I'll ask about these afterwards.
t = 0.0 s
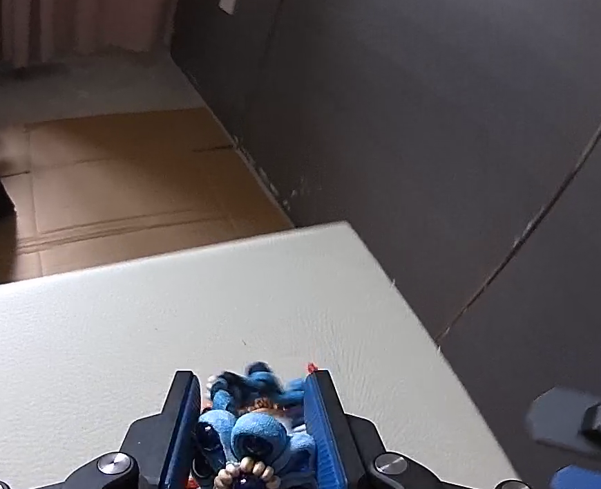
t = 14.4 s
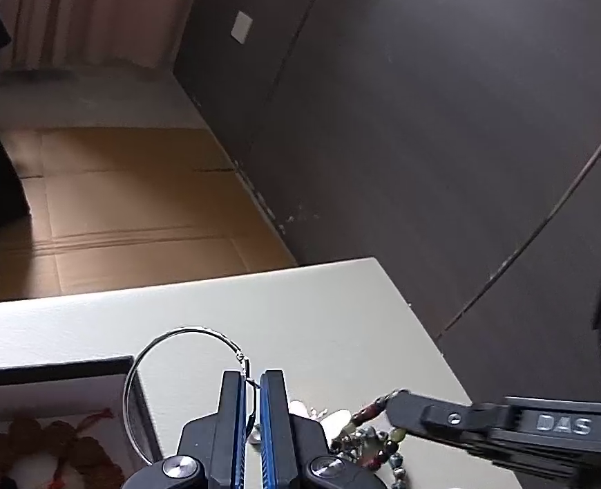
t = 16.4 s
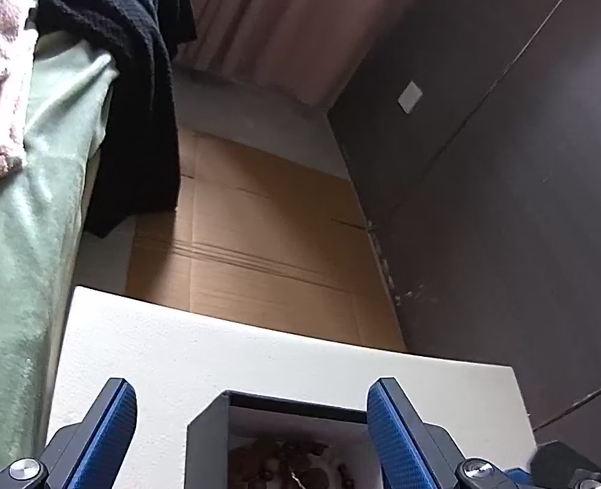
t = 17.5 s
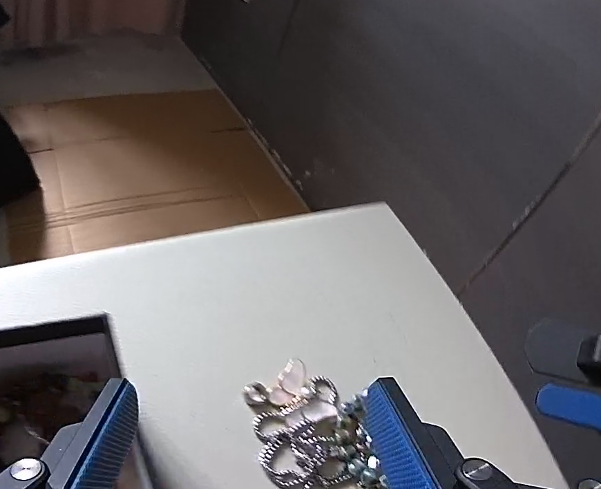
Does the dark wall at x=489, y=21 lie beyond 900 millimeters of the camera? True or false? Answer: False.
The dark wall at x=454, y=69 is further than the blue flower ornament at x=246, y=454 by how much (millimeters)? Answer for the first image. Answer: 480 millimeters.
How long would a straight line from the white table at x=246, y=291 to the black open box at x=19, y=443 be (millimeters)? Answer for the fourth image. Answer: 164 millimeters.
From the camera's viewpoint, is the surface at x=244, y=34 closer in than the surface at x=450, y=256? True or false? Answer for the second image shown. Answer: False.
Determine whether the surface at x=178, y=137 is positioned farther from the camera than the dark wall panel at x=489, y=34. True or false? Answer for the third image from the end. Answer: True.
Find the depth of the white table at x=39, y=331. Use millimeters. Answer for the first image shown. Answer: 180 millimeters.
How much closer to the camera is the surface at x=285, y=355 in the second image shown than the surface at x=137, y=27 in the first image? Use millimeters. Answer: 981 millimeters.
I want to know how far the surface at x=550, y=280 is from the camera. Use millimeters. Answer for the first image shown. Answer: 497 millimeters.
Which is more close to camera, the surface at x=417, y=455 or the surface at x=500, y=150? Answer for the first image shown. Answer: The surface at x=417, y=455.
